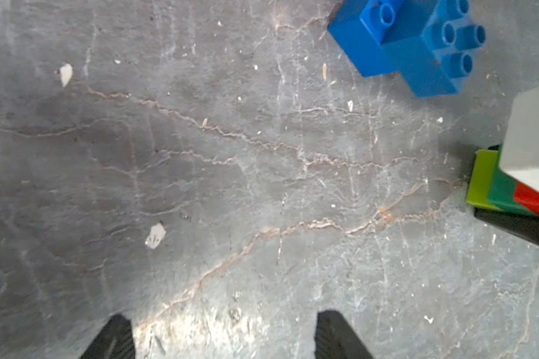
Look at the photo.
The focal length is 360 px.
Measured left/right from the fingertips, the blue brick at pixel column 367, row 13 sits 0.063 m to the right.
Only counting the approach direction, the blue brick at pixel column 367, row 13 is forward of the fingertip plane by 0.096 m.
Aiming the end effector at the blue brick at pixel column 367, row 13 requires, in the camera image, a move up.
